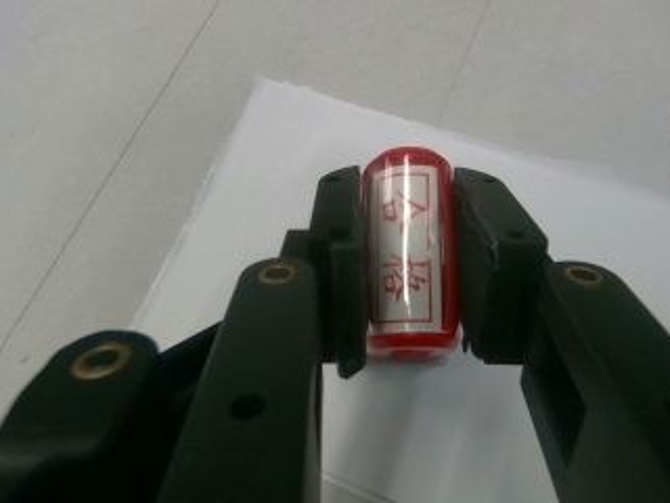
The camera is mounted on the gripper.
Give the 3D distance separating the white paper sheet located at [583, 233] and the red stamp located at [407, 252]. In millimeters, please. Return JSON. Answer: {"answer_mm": 70}
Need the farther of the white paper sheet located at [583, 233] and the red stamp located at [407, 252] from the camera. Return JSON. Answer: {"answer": "white paper sheet"}
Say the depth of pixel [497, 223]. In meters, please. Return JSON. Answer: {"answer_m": 0.084}
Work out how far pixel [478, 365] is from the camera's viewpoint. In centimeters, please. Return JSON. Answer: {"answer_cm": 12.5}
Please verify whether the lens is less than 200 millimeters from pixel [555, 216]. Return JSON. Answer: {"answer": true}
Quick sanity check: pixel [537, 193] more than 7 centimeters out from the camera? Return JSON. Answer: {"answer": true}
